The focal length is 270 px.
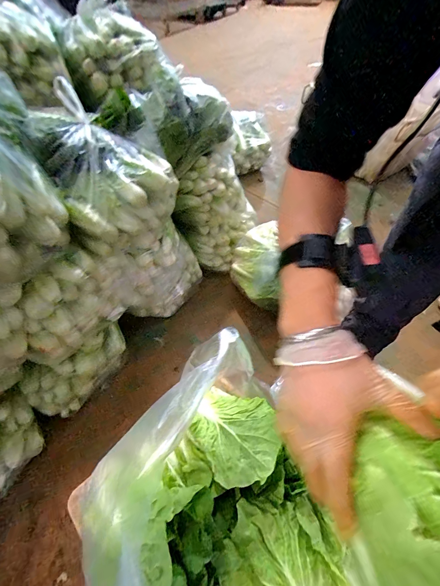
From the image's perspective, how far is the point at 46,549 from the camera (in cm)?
61.6

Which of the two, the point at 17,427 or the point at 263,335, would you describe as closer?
the point at 17,427

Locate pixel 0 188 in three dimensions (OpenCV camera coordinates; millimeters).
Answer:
(-343, -163, 428)

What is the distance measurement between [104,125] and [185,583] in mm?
883

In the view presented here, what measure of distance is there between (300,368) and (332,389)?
0.029m

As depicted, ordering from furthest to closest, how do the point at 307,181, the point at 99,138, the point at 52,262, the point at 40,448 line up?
the point at 40,448, the point at 99,138, the point at 52,262, the point at 307,181

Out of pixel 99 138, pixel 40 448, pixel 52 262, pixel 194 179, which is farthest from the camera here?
pixel 194 179

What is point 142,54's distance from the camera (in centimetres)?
86.7

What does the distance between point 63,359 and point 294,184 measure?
2.347 feet

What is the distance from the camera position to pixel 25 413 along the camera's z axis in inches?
27.46

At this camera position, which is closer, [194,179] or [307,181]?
[307,181]

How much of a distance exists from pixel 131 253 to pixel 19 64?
20.72 inches

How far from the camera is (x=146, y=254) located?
0.770 meters

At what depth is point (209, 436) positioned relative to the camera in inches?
17.99

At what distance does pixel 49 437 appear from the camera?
0.737m

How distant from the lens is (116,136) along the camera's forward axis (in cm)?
66.8

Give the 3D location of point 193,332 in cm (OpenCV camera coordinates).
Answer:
(-9.8, 14.7, 101.3)

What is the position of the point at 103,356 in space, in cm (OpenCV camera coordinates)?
(-34.2, 18.7, 79.9)

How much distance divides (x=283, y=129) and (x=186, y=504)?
234.2cm

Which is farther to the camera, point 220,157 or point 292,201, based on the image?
point 220,157

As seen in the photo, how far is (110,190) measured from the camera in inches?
24.88

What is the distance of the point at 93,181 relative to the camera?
2.021 feet

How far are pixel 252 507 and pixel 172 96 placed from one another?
98.8 cm
